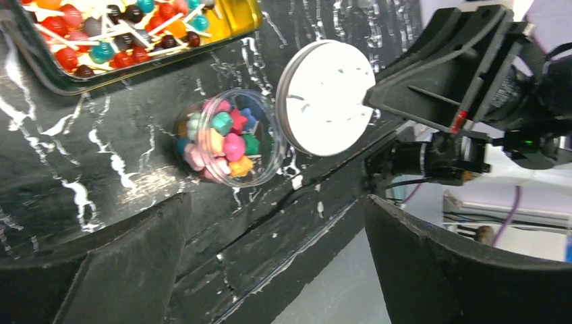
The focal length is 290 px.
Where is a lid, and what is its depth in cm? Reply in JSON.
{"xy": [328, 77], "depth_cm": 20.3}
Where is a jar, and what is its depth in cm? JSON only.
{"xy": [231, 142], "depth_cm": 25.3}
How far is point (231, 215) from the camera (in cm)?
30.9
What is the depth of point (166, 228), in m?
0.117
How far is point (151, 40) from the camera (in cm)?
23.3
